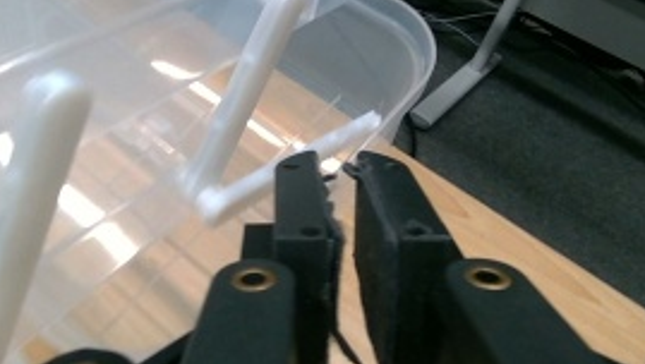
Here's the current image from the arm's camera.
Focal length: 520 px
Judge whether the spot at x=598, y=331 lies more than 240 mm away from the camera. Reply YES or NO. YES.
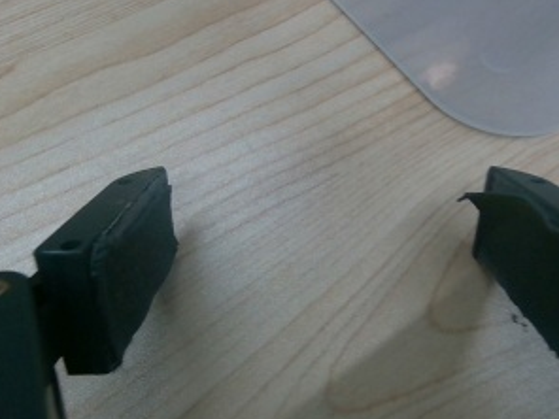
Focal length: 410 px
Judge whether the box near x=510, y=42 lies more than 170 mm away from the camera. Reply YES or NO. NO.
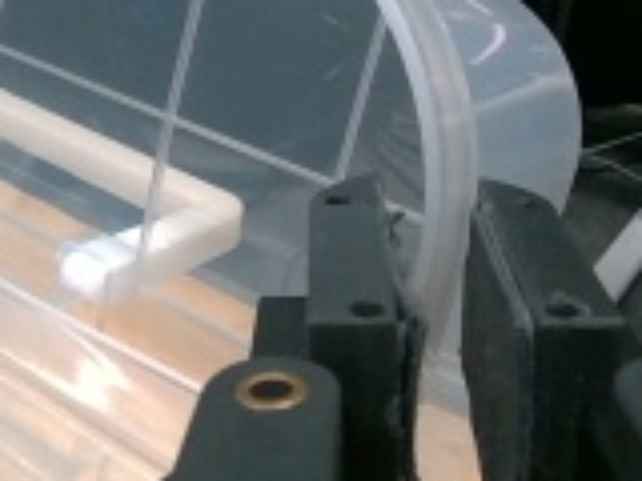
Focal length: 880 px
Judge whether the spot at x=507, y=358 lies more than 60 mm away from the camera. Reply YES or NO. YES.
